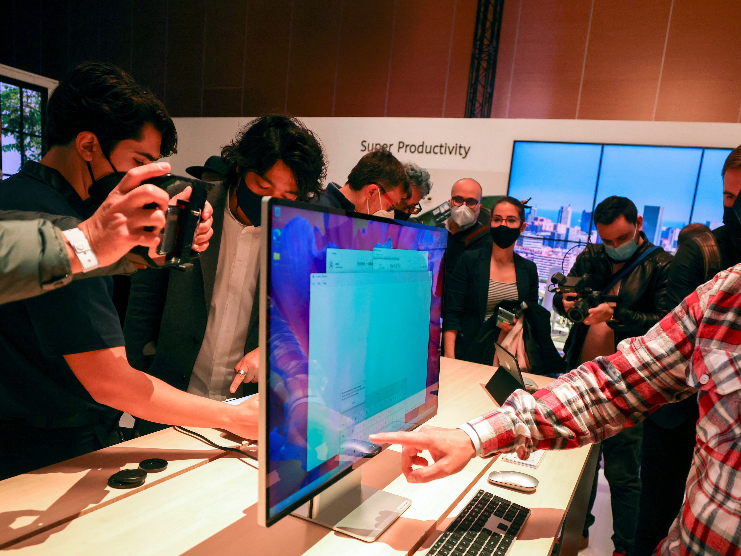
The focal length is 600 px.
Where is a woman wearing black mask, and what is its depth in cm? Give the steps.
Location: (497, 298)
Endpoints: (495, 204), (495, 362)
Span in pixels = 362 − 204 = 158 px
True span ≈ 67.9 cm
Distance from the camera = focal length × true span ÷ span in pixels = 600 × 67.9 ÷ 158 = 257.8 cm
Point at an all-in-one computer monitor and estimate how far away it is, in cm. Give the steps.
Location: (341, 356)
Endpoints: (324, 522), (357, 215)
Span in pixels = √((357 − 324)² + (522 − 215)²) = 309 px
True span ≈ 44.6 cm
Distance from the camera = focal length × true span ÷ span in pixels = 600 × 44.6 ÷ 309 = 86.6 cm
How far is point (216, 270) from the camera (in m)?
1.613
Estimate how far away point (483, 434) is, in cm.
102.8
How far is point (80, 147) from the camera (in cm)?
119.4
